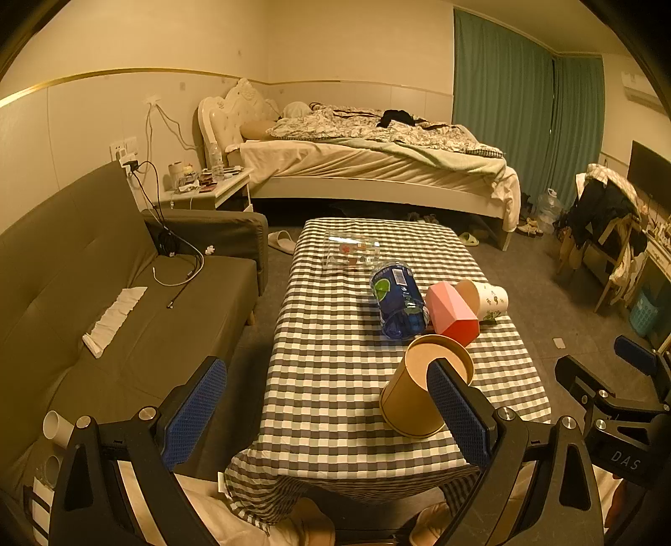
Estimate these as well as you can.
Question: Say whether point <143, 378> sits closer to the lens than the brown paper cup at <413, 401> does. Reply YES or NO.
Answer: NO

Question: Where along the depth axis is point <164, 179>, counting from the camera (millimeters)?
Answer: It's 1081 millimeters away.

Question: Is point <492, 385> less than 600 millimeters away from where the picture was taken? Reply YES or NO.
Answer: YES

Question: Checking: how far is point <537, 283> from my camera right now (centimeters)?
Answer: 128.7 centimeters.

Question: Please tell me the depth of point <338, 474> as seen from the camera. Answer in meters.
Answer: I'd estimate 0.212 meters.

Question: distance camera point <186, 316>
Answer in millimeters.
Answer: Looks like 663 millimeters.

